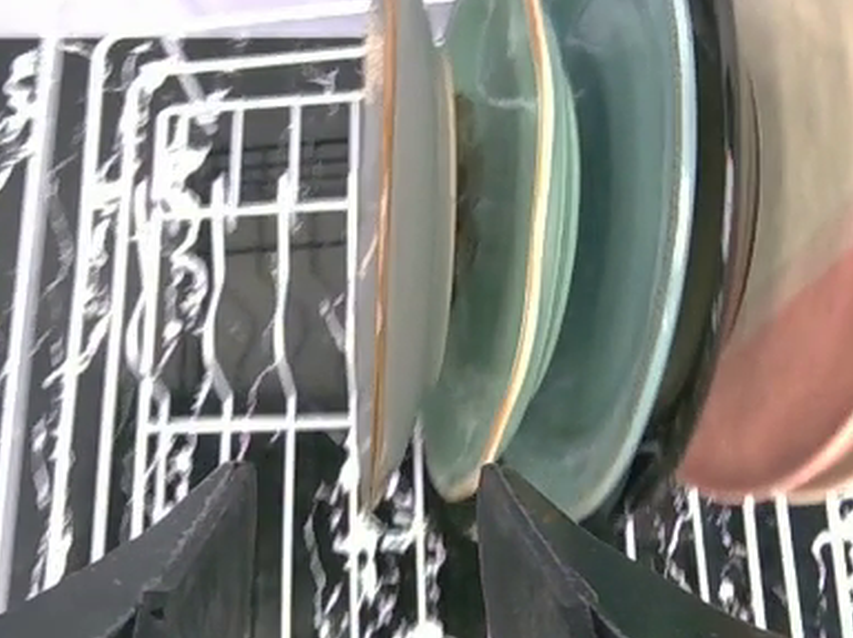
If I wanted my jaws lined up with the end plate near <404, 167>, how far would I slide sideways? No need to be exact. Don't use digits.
Ten millimetres to the right
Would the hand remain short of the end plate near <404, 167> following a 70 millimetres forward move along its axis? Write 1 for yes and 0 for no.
1
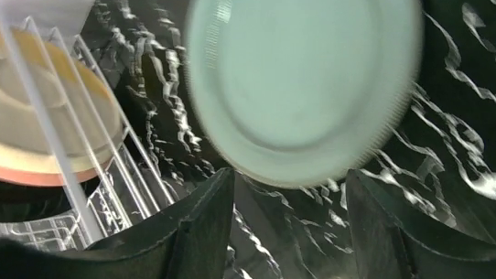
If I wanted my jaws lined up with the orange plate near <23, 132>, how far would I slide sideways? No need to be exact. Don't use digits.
Two hundred thirty-seven millimetres to the left
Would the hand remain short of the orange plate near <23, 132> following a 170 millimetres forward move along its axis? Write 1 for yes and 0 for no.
0
